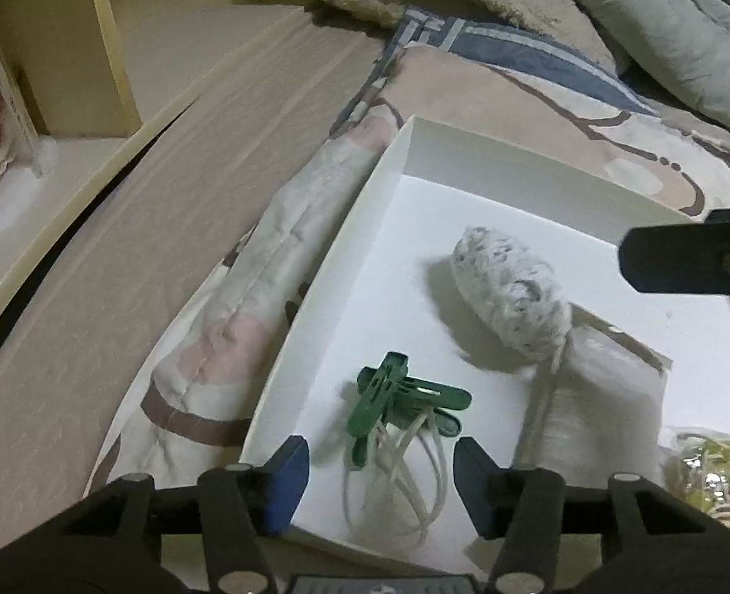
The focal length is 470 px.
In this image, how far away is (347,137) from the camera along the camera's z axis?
0.33 metres

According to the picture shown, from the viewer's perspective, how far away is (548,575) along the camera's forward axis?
5.7cm

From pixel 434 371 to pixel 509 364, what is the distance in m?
0.04

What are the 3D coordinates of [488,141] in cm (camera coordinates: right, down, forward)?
(8.4, -10.9, 30.7)

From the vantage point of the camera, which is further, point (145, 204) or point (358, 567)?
point (145, 204)

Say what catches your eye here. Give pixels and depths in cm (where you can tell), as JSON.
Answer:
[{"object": "grey-white yarn ball", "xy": [511, 295], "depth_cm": 22.1}, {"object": "white shallow box", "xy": [383, 175], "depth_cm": 27.9}, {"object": "clear packet", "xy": [596, 401]}]

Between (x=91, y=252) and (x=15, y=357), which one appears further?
(x=91, y=252)

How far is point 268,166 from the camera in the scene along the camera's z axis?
363 mm

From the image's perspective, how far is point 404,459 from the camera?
20.0 centimetres

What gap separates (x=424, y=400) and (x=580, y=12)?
1.963 ft

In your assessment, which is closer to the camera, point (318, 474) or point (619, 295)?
point (318, 474)

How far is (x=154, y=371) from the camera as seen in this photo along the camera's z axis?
211 millimetres

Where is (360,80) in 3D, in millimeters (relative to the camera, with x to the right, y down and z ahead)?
(-6, -237, 476)

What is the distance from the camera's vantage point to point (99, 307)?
10.51 inches

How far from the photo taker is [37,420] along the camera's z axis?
0.700 feet

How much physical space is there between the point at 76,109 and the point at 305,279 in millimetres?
290

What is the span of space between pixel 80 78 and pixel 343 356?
32.0 cm

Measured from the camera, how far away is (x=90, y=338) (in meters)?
0.25
